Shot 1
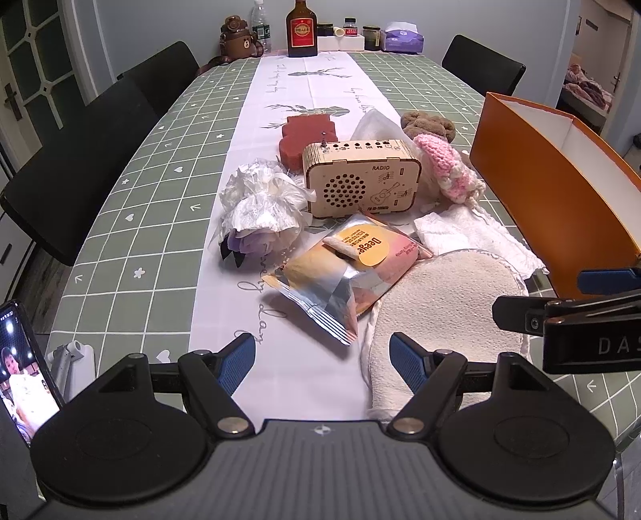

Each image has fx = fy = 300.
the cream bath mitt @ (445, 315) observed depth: 20.6 cm
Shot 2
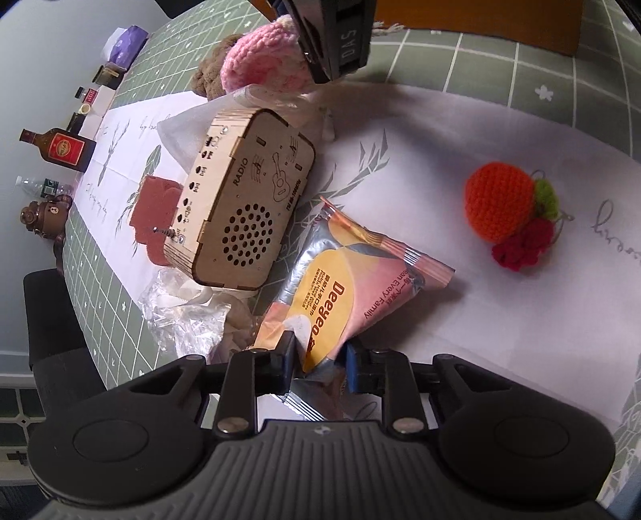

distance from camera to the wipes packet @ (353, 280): 13.7 cm
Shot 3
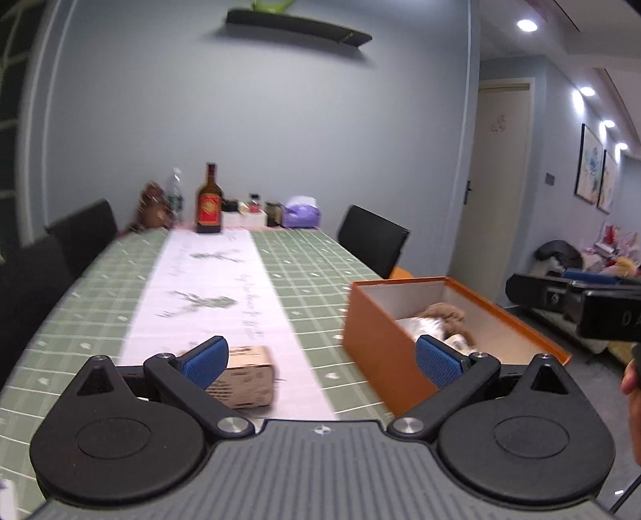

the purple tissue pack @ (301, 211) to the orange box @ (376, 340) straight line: 88.5 cm
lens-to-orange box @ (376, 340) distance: 38.9 cm
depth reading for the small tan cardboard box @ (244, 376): 31.0 cm
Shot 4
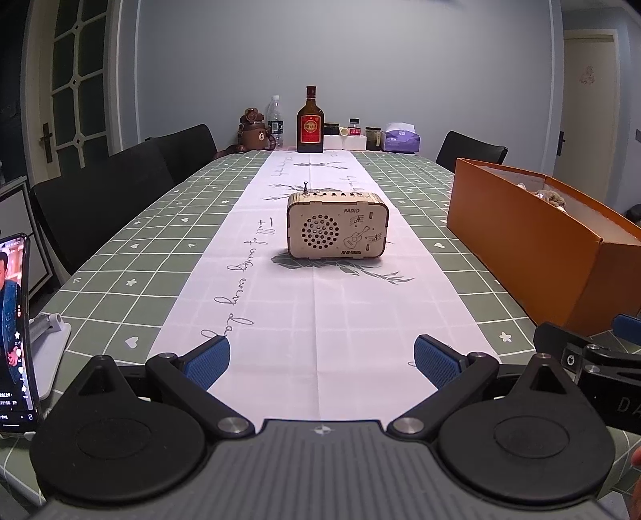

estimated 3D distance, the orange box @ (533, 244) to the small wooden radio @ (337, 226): 22.0 cm
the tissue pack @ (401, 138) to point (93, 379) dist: 123.7 cm
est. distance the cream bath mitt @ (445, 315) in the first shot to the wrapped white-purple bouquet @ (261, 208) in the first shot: 17.7 cm
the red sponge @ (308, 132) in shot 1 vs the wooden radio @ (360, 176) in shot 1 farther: the red sponge
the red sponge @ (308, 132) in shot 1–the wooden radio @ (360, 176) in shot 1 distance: 15.1 cm
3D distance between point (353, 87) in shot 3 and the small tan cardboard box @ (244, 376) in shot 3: 126.2 cm
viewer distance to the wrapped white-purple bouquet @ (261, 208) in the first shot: 25.8 cm
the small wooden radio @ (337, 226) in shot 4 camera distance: 33.3 cm
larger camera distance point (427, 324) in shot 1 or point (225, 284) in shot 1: point (225, 284) in shot 1
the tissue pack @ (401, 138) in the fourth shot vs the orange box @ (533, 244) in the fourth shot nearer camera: the orange box
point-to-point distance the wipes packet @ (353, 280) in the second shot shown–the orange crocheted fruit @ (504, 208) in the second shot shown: 8.0 cm
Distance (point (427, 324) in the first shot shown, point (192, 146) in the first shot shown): 44.0 cm
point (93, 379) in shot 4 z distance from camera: 6.9 cm
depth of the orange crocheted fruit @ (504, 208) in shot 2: 11.8 cm
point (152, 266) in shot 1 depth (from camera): 28.3 cm
